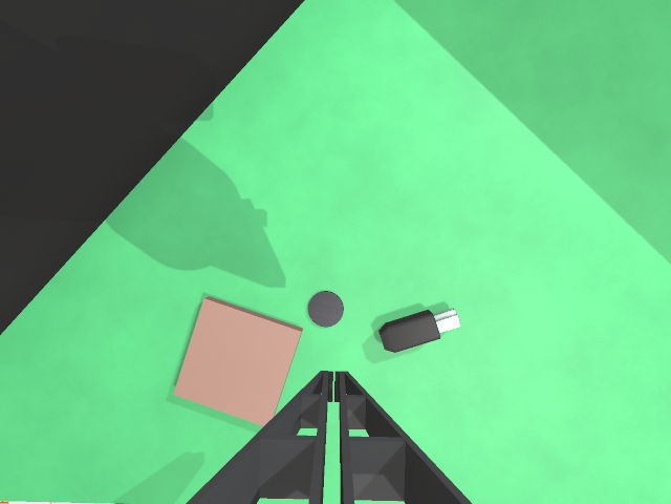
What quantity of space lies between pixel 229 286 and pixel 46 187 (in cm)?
11.4

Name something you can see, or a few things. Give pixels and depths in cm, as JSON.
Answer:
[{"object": "tile", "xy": [237, 361], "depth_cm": 23.3}, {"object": "plug", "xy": [417, 329], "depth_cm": 22.2}, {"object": "coin", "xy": [325, 309], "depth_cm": 23.7}]

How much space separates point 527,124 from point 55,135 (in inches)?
10.66

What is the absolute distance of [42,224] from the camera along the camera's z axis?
0.652 feet

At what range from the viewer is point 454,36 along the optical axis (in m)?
0.230

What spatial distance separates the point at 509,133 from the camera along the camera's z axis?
230 millimetres

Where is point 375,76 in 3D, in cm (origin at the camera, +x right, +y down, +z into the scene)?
(2.7, -11.9, 23.3)

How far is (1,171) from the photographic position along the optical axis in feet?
0.509

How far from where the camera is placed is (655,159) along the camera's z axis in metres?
0.227

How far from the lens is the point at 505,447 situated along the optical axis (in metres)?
0.236

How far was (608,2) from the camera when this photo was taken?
8.88 inches

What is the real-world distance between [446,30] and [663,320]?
0.792 feet

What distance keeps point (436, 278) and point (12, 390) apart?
1.031 feet

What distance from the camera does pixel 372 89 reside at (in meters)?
0.233

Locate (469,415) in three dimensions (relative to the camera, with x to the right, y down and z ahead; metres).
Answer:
(0.092, 0.112, 0.237)
